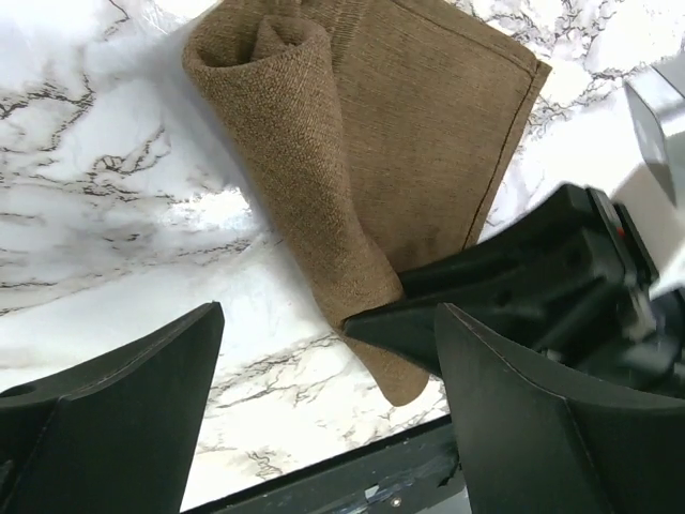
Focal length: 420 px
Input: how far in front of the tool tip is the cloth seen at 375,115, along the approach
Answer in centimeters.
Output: Around 10.0 centimeters forward.
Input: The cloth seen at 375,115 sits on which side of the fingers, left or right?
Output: Should be right.
